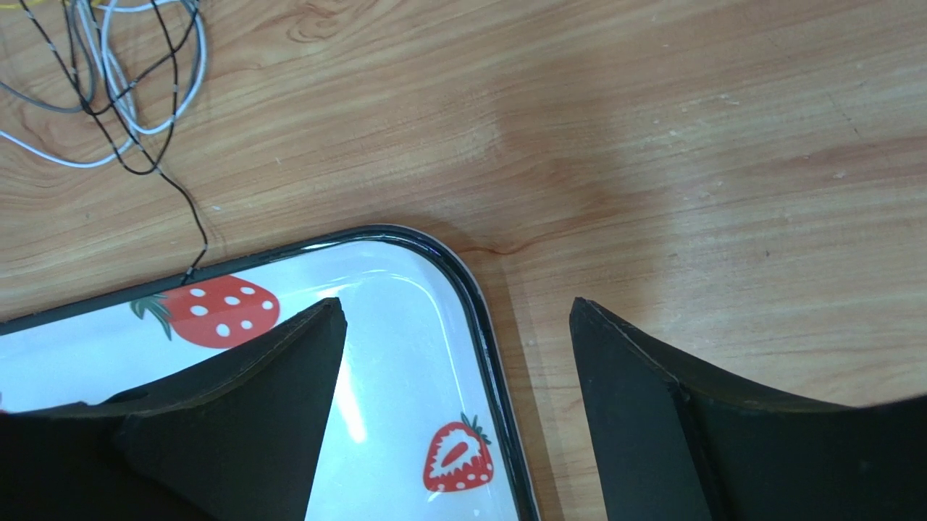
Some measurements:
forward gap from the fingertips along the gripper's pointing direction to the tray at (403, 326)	2 centimetres
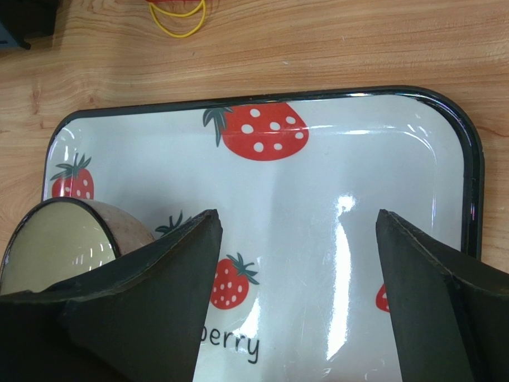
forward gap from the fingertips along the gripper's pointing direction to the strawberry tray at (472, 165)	3 centimetres
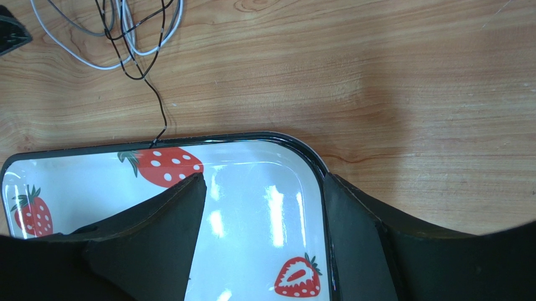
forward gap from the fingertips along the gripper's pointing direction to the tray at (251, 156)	3 centimetres
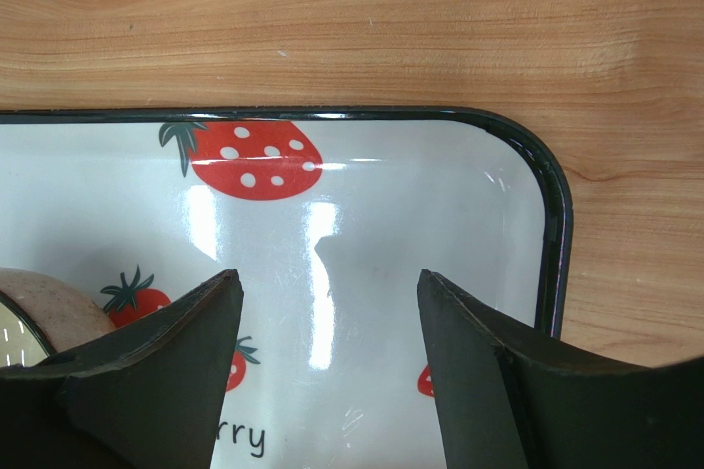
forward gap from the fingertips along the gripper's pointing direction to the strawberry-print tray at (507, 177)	4 centimetres
